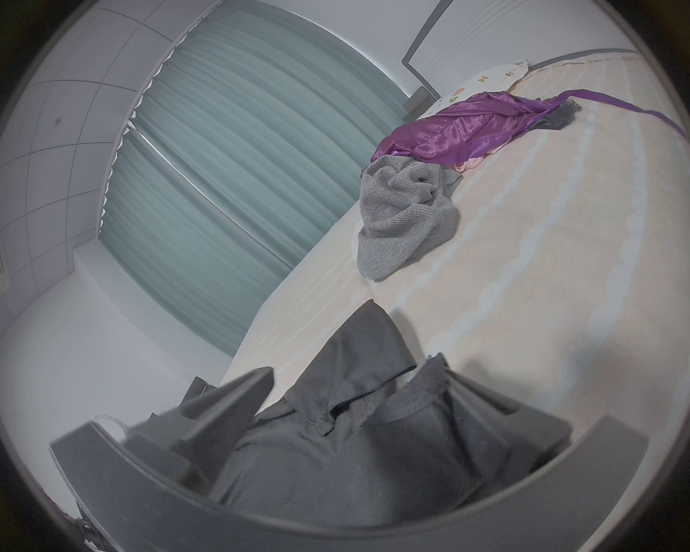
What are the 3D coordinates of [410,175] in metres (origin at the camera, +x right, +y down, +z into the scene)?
(0.088, -0.133, 0.221)

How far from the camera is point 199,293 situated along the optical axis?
1.71 metres

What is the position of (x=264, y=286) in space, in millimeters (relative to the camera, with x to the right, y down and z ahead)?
(-774, 97, 1713)

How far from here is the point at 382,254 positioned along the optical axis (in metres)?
0.25

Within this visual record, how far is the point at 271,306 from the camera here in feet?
3.14

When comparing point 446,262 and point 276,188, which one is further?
point 276,188

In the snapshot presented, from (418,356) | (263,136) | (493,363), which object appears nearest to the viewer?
(493,363)

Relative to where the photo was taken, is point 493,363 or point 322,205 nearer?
point 493,363

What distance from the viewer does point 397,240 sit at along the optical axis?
0.748ft

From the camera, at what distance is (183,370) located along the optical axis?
1592mm

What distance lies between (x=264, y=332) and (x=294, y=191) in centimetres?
112.0

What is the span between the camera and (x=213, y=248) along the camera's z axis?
1511mm

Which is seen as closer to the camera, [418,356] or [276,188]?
[418,356]

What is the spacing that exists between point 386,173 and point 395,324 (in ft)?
0.69

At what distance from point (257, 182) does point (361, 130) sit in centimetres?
90.2

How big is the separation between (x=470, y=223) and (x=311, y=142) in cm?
143.5

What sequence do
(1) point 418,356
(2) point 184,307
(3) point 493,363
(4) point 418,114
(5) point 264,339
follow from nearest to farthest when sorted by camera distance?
(3) point 493,363
(1) point 418,356
(5) point 264,339
(4) point 418,114
(2) point 184,307

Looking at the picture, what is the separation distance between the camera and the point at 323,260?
2.208ft

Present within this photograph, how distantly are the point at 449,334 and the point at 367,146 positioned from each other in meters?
1.51

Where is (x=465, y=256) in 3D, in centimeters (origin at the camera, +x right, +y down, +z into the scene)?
(12.1, -2.0, 16.6)

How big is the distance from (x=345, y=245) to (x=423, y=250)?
362 millimetres

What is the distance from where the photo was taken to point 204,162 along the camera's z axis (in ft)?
3.86

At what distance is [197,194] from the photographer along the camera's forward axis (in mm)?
1284
